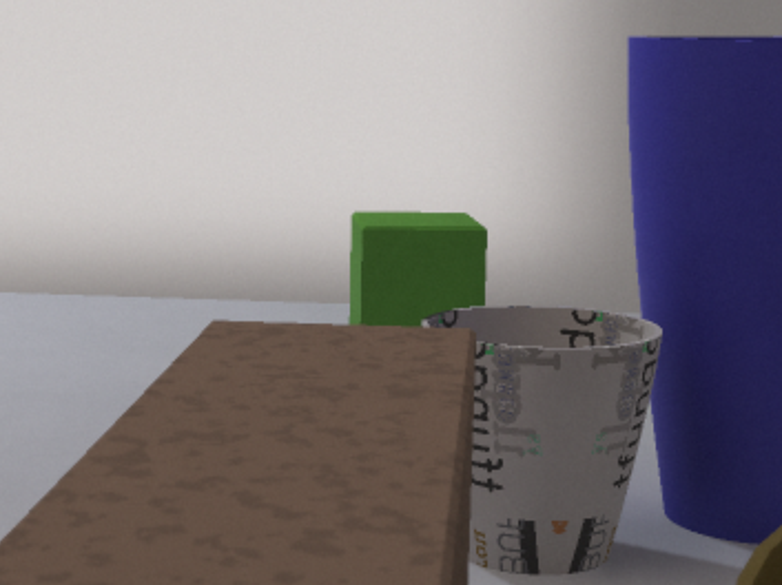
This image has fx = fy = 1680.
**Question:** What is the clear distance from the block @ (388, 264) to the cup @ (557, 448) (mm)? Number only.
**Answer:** 196

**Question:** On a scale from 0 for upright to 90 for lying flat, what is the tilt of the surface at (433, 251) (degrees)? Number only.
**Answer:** 0

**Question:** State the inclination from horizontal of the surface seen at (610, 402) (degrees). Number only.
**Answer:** 82

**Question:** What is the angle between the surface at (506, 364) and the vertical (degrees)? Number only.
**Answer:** 6

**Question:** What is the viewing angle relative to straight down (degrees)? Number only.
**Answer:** 81

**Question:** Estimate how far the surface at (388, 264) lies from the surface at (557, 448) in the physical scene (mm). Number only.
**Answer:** 243

